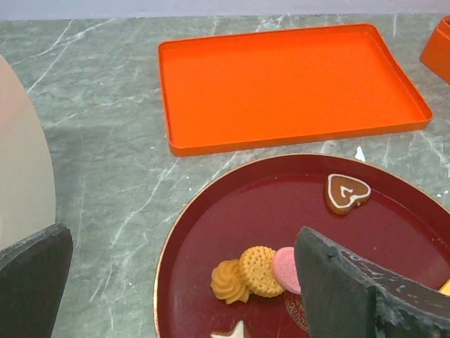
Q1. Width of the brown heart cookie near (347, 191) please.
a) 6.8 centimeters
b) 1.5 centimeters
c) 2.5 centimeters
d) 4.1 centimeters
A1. d

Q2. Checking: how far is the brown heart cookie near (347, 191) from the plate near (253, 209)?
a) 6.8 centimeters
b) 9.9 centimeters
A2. b

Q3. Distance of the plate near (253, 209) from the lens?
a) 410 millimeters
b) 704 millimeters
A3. a

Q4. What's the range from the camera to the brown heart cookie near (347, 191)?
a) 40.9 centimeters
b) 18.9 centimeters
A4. a

